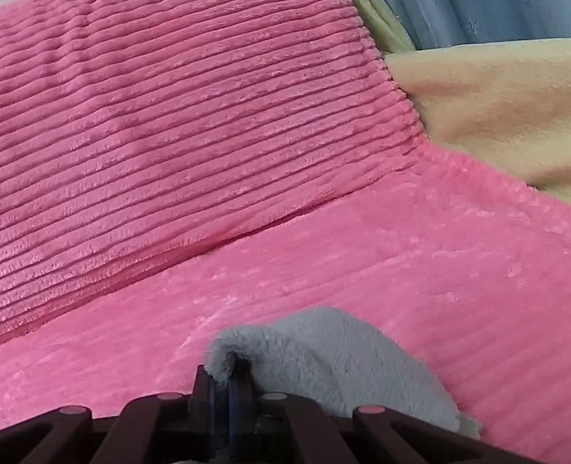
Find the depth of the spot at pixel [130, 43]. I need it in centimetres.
Roughly 51.1 cm.

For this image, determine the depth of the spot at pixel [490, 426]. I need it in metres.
It's 0.200 m away.

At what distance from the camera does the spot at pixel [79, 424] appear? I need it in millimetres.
Approximately 75 mm.

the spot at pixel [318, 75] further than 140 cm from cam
no

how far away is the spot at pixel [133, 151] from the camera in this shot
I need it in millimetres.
Roughly 503 mm from the viewpoint.

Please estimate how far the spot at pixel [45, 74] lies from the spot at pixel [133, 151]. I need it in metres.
approx 0.159 m

